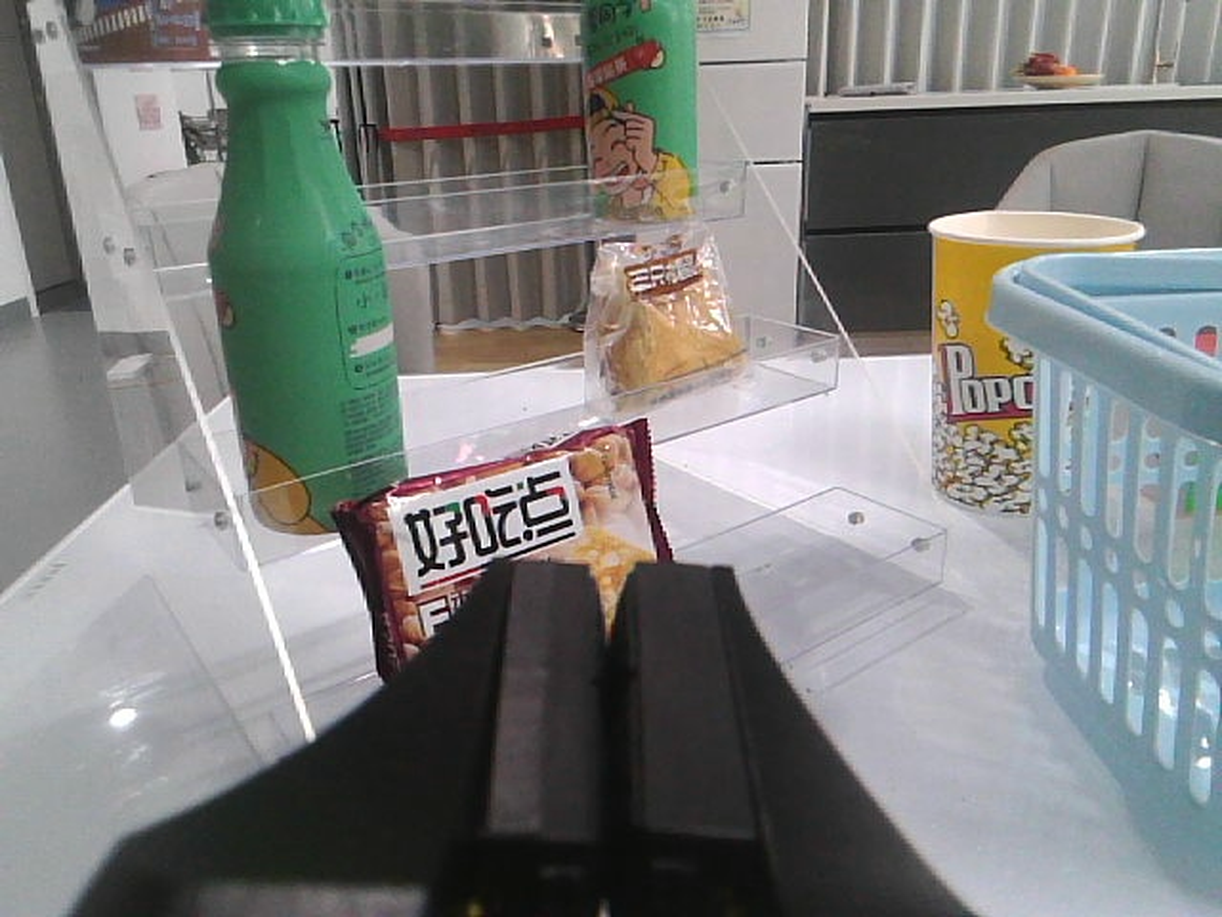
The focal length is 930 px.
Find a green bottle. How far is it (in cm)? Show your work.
Location: (296, 304)
Edges: (208, 275), (384, 251)
Span in the image = sqrt((384 - 208)^2 + (275 - 251)^2) = 178 px
True span: about 6.5 cm
Distance from the camera = focal length * true span / span in the image = 930 * 6.5 / 178 = 34.0 cm
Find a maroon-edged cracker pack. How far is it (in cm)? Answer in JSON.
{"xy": [516, 533], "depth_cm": 37.2}
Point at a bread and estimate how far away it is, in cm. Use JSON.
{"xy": [659, 325], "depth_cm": 48.4}
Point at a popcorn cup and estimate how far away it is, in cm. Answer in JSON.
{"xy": [1003, 362], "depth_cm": 56.4}
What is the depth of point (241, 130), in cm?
34.1
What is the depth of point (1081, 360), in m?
0.325
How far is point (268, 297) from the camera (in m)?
0.346
